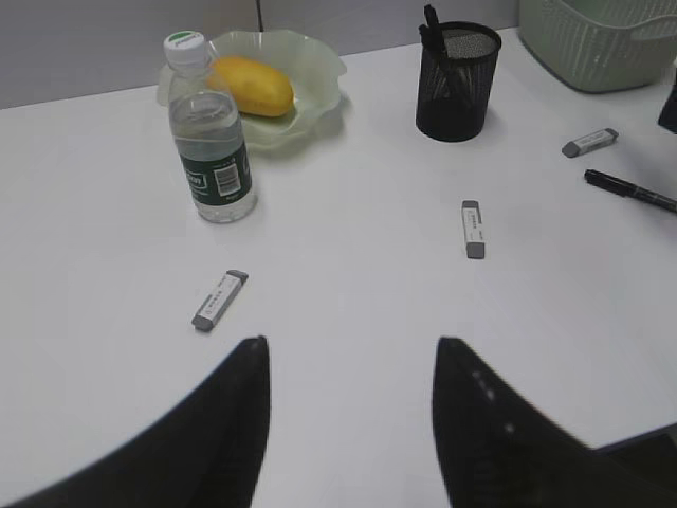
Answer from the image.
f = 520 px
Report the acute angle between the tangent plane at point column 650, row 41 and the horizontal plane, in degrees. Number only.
84

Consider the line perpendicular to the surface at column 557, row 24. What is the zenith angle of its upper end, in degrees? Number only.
84

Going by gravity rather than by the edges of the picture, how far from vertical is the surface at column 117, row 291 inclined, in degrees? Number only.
90

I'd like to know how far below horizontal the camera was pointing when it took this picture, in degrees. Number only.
49

